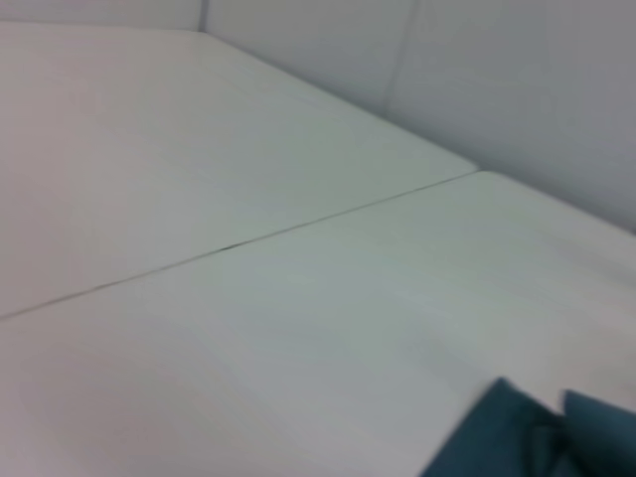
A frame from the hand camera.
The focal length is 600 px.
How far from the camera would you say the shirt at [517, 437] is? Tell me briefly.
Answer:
Estimated at 0.350 m.
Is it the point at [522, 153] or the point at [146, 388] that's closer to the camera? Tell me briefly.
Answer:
That would be the point at [146, 388].
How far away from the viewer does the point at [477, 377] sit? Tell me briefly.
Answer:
Roughly 0.398 m from the viewpoint.
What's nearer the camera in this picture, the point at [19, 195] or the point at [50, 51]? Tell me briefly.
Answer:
The point at [19, 195], by the look of it.
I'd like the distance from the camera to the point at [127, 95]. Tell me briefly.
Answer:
The depth is 0.716 m.
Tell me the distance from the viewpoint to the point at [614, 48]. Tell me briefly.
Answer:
Looks like 0.712 m.
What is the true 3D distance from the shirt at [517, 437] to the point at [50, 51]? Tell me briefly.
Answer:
Around 0.728 m, point to point.
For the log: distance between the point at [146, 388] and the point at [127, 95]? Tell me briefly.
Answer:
I get 0.486 m.
